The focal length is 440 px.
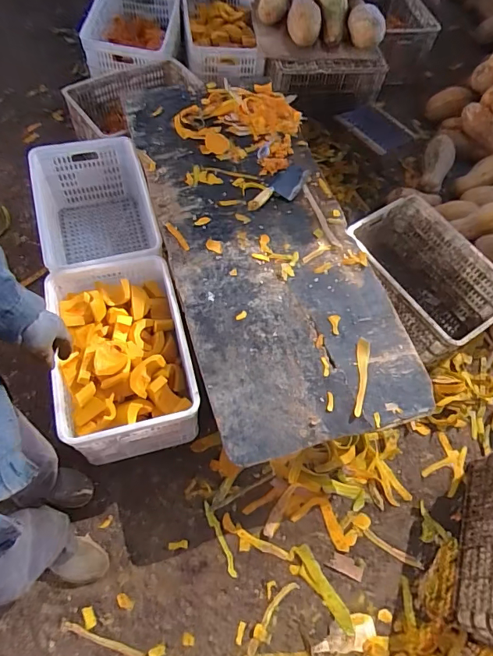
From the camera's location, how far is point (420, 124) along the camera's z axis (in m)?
2.149

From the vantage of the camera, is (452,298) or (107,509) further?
(452,298)

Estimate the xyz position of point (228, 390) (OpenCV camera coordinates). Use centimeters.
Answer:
(-4.6, 16.4, 114.1)

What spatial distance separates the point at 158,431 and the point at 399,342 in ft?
2.385

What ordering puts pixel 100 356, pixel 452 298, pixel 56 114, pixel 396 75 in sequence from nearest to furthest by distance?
pixel 100 356 → pixel 452 298 → pixel 56 114 → pixel 396 75

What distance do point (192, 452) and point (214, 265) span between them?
1.900ft

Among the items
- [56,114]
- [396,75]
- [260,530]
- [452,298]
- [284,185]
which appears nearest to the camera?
[260,530]

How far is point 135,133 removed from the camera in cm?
146.5

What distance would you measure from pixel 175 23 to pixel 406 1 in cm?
119.8

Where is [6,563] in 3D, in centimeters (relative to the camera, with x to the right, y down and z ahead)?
(-43.3, 42.6, 78.8)

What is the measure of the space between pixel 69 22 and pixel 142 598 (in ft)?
7.758

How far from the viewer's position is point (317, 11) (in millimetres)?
1613

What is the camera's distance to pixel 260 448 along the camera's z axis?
3.576ft

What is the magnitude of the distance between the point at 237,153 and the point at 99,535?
1270mm

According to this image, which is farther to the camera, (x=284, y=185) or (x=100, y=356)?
(x=284, y=185)

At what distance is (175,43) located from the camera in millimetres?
1869

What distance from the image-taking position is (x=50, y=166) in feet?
4.856

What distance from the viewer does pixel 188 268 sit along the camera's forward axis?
4.202 ft

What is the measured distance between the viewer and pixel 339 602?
122.0cm

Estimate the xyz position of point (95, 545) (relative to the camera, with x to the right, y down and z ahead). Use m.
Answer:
(-0.414, 0.598, 1.196)

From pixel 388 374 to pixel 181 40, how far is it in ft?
5.431

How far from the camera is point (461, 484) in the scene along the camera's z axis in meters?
1.400

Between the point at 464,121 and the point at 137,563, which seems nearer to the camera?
the point at 137,563
